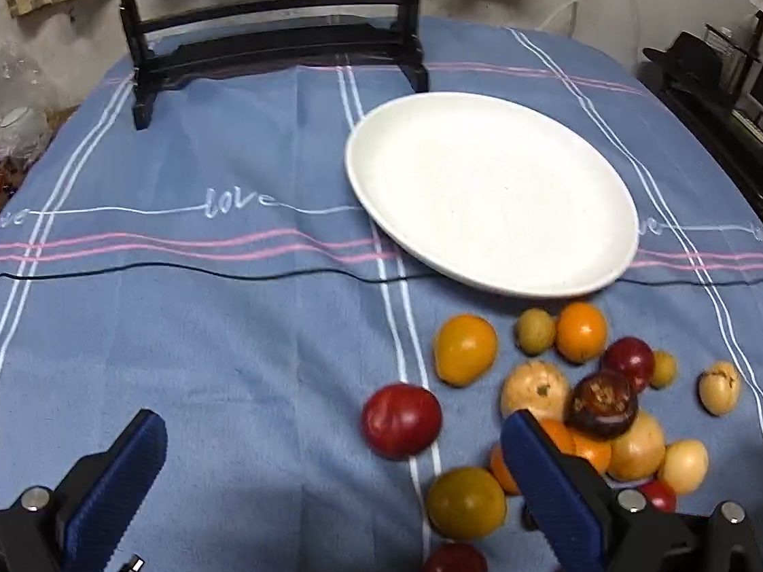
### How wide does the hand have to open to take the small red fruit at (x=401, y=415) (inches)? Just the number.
1.6

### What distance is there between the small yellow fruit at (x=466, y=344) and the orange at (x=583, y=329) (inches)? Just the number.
3.2

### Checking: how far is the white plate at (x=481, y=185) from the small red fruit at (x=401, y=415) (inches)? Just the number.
9.0

